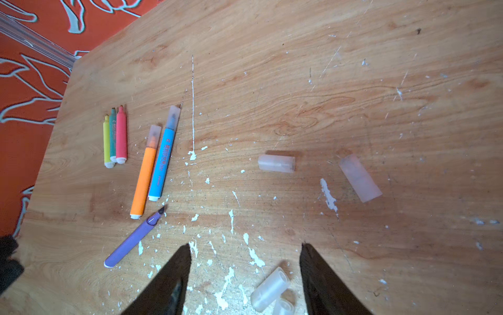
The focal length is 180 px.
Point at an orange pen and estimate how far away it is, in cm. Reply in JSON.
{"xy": [152, 139], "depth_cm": 27.8}
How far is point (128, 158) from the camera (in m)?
0.313
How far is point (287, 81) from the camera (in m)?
0.209
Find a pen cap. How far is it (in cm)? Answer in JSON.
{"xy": [173, 115], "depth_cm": 27.4}
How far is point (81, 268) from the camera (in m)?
0.296
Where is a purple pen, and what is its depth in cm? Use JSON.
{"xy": [147, 225], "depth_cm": 24.2}
